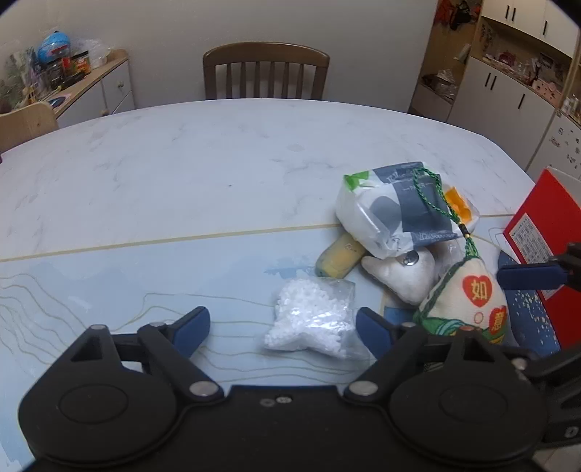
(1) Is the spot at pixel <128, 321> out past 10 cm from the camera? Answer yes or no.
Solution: Yes.
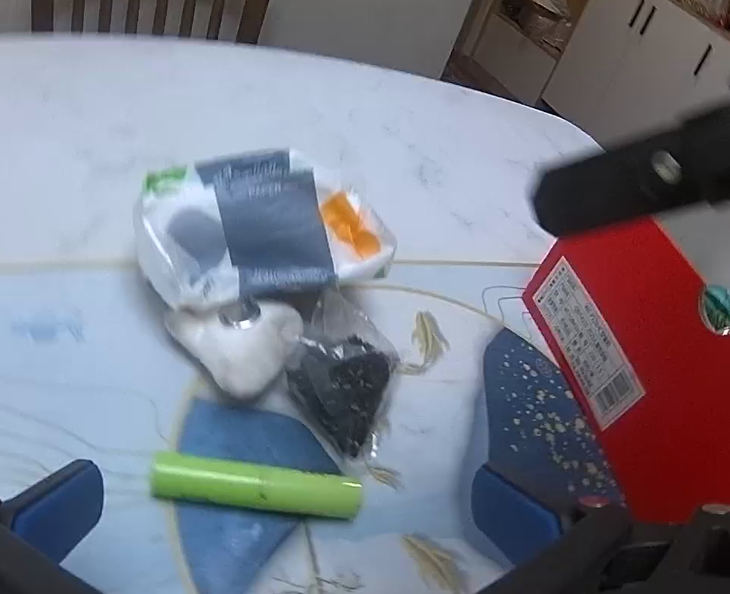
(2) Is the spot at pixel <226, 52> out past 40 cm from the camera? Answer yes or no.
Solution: Yes.
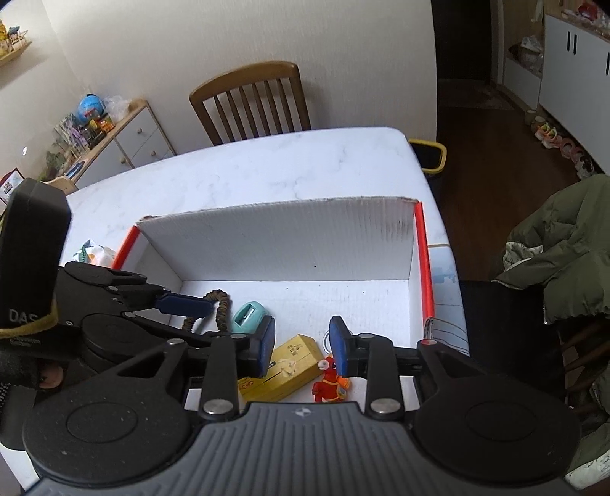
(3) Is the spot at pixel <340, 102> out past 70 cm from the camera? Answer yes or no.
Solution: Yes.
